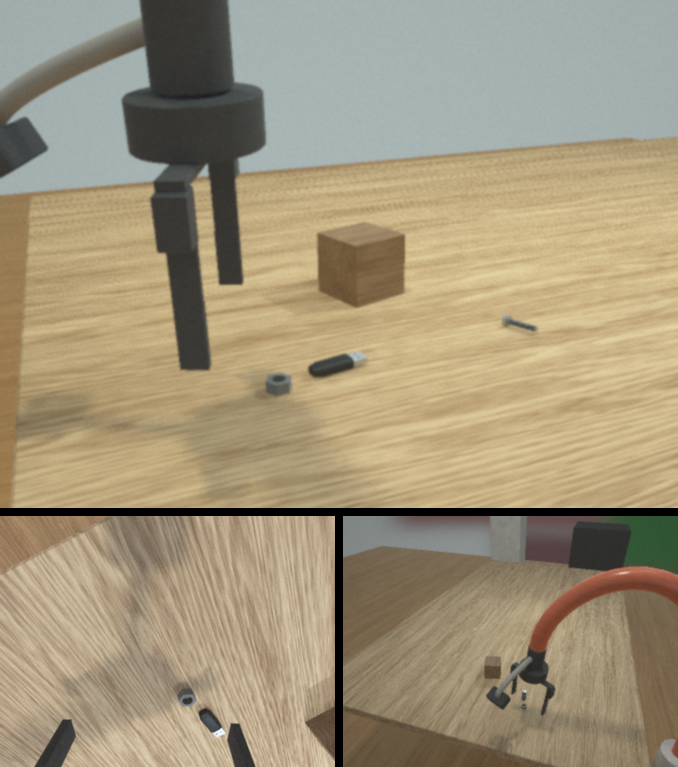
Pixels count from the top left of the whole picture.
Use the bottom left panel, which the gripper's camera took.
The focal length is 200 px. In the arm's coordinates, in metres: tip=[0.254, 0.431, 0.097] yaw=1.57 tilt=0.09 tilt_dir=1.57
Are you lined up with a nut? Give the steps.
Nut: pixel (187, 700)
Going straight down, the gripper lands at: (151, 670)
Offset right in the image ≈ 0.035 m
Offset up in the image ≈ -0.037 m
Image right, in the arm's axes = (cos(yaw), sin(yaw)) = (cos(1.57), sin(1.57)) = (0.001, 1.000)
Image up, in the arm's axes = (-sin(yaw), cos(yaw)) = (-1.000, 0.001)
Move = offset right · image right + offset up · image up = 0.035 · (0.001, 1.000) + (-0.037) · (-1.000, 0.001) = (0.037, 0.035) m
Goal = tip + move = (0.254, 0.431) + (0.037, 0.035) = (0.291, 0.466) m
Length of the move = √(0.037² + 0.035²) = 0.051 m
Lined up (within 0.02 m)? 0.051 ≥ 0.02, so no
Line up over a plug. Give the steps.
Plug: pixel (211, 722)
Going straight down, the gripper lands at: (151, 670)
Offset right in the image ≈ 0.062 m
Offset up in the image ≈ -0.065 m
Image right, in the arm's axes = (cos(yaw), sin(yaw)) = (cos(1.57), sin(1.57)) = (0.001, 1.000)
Image up, in the arm's axes = (-sin(yaw), cos(yaw)) = (-1.000, 0.001)
Move = offset right · image right + offset up · image up = 0.062 · (0.001, 1.000) + (-0.065) · (-1.000, 0.001) = (0.065, 0.062) m
Goal = tip + move = (0.254, 0.431) + (0.065, 0.062) = (0.319, 0.493) m
Length of the move = √(0.065² + 0.062²) = 0.090 m
Lined up to begin with (within 0.02 m)? 0.090 ≥ 0.02, so no
